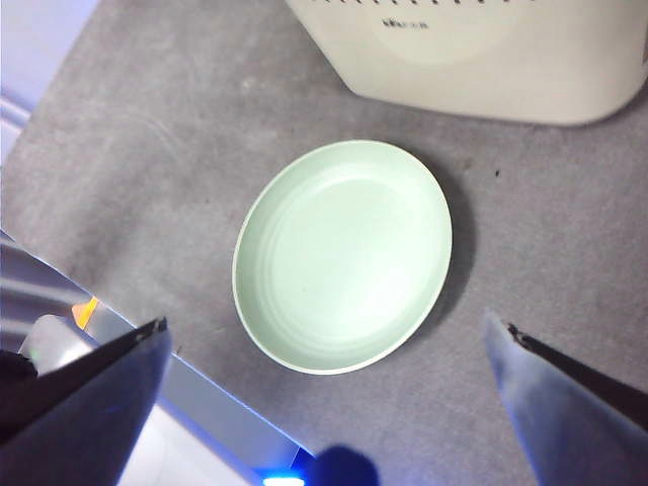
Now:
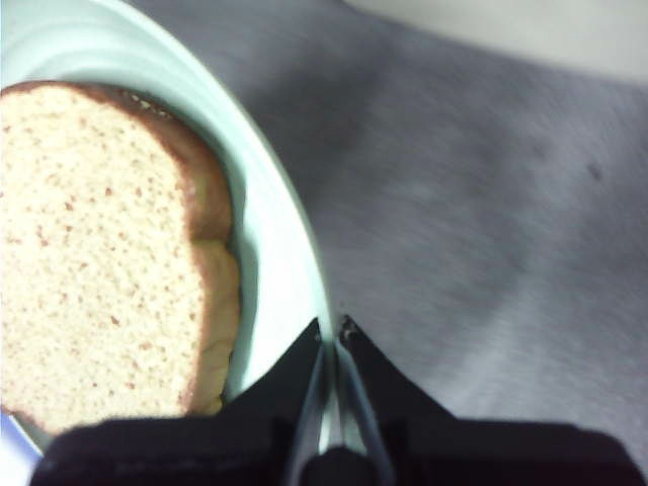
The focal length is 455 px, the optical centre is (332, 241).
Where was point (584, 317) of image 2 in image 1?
[493, 254]
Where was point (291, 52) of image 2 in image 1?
[331, 124]
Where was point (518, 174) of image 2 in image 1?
[457, 180]
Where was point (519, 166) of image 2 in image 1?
[458, 175]
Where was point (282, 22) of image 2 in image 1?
[327, 109]
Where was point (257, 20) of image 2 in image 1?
[312, 109]
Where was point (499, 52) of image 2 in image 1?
[447, 117]
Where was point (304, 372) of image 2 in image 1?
on the gripper
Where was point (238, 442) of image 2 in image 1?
on the gripper
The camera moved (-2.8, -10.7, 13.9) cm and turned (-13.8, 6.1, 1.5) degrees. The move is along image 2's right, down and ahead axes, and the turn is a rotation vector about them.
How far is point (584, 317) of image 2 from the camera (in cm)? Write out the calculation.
In image 1: (493, 254)
Lens distortion: small
With the camera's turn undone = (493, 254) rotated by (13.8, -6.1, -1.5) degrees = (442, 141)
Shift in y = 141 - 317 = -176 px
Pixels from centre = 141 - 241 = -100 px
Depth = (focal length * move down - pixels from centre * move ahead) / shift = (455 * (-10.7) - (-100) * 13.9) / (-176) = (-4868.5 - (-1390)) / (-176) = -3478.5 / (-176) = 19.8 cm
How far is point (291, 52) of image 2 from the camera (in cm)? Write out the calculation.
In image 1: (331, 124)
Lens distortion: small
With the camera's turn undone = (331, 124) rotated by (13.8, -6.1, -1.5) degrees = (275, -4)
Shift in y = -4 - 52 = -56 px
Pixels from centre = -4 - 241 = -245 px
Depth = (focal length * move down - pixels from centre * move ahead) / shift = (455 * (-10.7) - (-245) * 13.9) / (-56) = (-4868.5 - (-3405.5)) / (-56) = -1463 / (-56) = 26.1 cm
